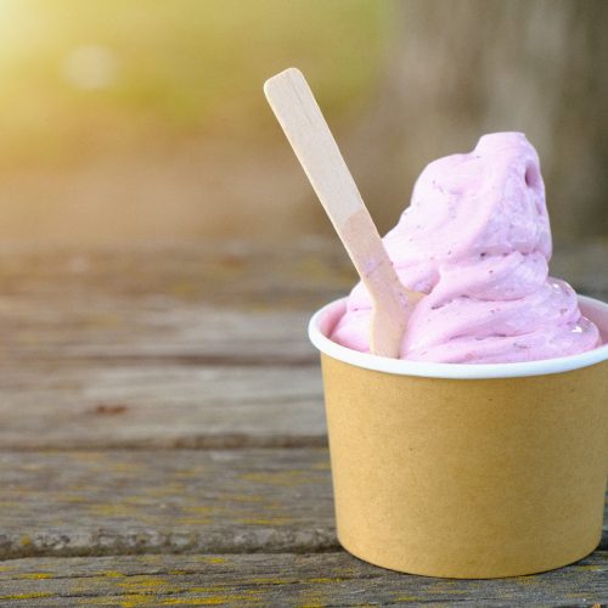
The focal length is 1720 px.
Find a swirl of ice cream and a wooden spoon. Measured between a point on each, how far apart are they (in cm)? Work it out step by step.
Swirl of ice cream: at (479, 264), depth: about 50.7 cm
Wooden spoon: at (342, 207), depth: about 49.5 cm
Offset in the image plane: about 4.4 cm
Depth offset = 50.7 - 49.5 = 1.2 cm
Total distance = sqrt(offset in the image plane^2 + depth offset^2) = sqrt(4.4^2 + 1.2^2) = 4.6 cm
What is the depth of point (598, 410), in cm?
51.0
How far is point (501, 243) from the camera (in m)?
0.508
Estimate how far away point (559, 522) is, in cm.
50.8
